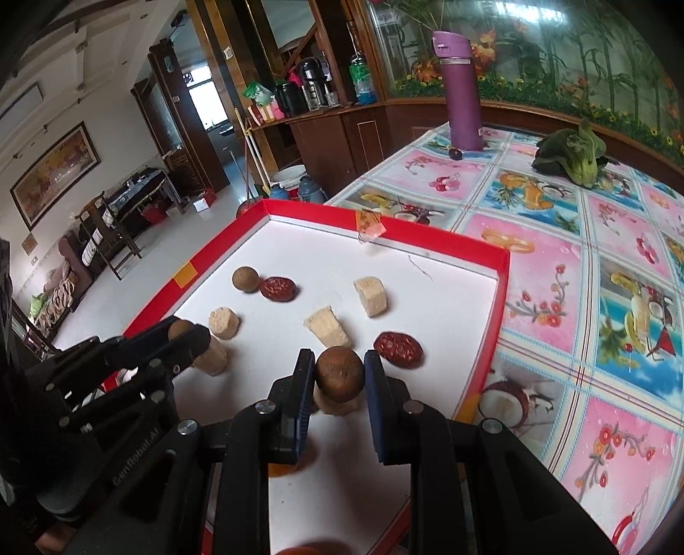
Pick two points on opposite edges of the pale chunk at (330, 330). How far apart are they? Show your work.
Actual span ≈ 1.5 cm
Endpoints: (318, 338), (340, 324)
Apparent span = √((340 - 318)² + (338 - 324)²) = 26 px
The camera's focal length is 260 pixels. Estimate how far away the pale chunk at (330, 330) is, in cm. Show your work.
Depth = focal length × actual span / apparent span = 260 × 1.5 / 26 = 15.0 cm
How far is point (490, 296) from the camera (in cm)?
16.9
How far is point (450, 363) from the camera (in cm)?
14.4
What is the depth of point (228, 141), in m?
3.598
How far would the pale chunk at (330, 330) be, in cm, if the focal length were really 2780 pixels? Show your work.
Depth = focal length × actual span / apparent span = 2780 × 1.5 / 26 = 160.4 cm
